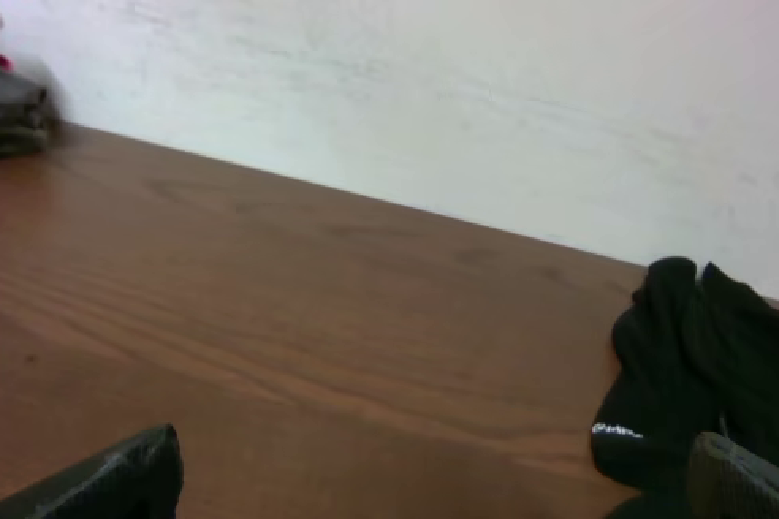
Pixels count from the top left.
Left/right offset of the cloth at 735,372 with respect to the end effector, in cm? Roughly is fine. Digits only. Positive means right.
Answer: +25
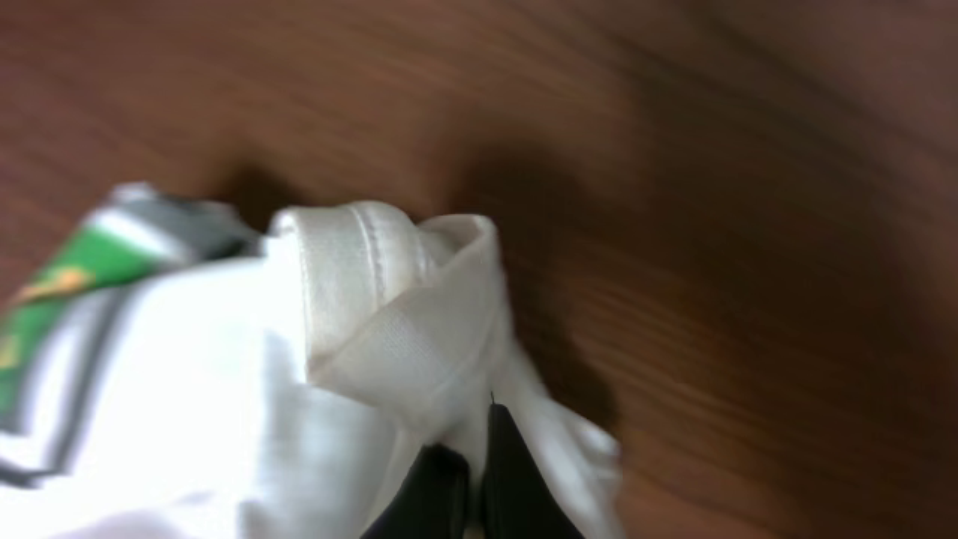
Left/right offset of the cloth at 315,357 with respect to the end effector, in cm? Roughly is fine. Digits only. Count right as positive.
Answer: -4
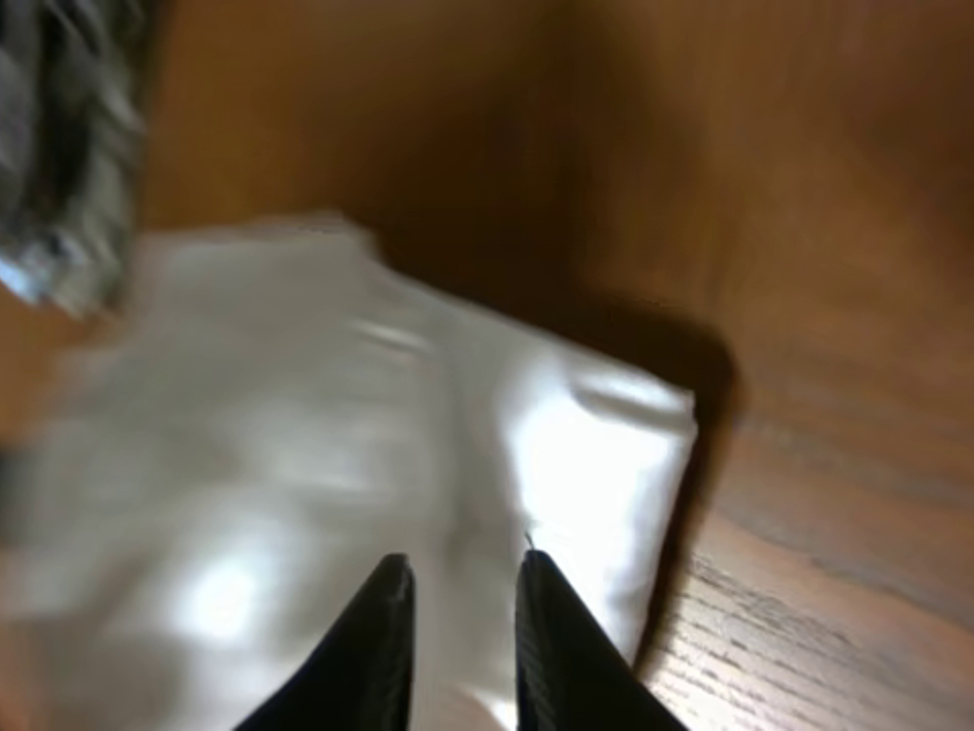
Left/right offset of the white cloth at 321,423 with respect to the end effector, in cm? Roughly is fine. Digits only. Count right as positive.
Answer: -4
